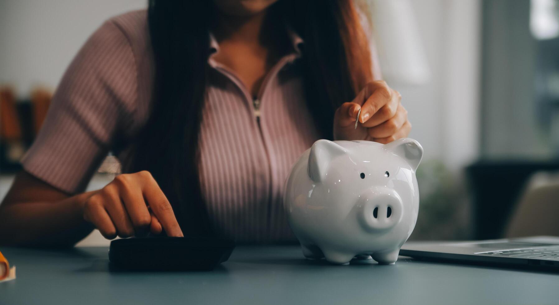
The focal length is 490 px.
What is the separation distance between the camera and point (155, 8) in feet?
2.97

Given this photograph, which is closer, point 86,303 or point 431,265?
point 86,303

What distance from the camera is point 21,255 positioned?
589 millimetres

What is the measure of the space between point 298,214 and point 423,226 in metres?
2.73

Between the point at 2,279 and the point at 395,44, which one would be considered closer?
the point at 2,279

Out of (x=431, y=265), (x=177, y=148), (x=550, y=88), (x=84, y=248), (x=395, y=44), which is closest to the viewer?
(x=431, y=265)

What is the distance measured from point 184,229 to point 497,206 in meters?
2.54

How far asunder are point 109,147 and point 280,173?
0.33m

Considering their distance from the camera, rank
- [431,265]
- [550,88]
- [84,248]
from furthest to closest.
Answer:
[550,88], [84,248], [431,265]

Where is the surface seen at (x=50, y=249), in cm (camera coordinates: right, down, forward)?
(-31, 13, 67)

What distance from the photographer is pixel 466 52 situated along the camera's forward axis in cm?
321

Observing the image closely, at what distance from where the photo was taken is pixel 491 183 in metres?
2.94

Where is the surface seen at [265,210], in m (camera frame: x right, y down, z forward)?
(-0.02, 0.11, 0.88)

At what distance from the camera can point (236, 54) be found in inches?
38.8

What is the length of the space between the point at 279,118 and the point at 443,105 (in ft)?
8.67

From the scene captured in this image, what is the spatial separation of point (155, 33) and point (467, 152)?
9.04ft

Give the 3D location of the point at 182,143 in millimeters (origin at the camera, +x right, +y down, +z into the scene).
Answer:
(-164, -16, 826)

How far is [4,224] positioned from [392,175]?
0.64m

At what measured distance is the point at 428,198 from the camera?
302 centimetres

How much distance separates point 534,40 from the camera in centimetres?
289

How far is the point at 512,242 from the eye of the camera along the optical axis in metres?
0.72

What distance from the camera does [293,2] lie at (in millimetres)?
1001

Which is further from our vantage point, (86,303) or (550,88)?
(550,88)
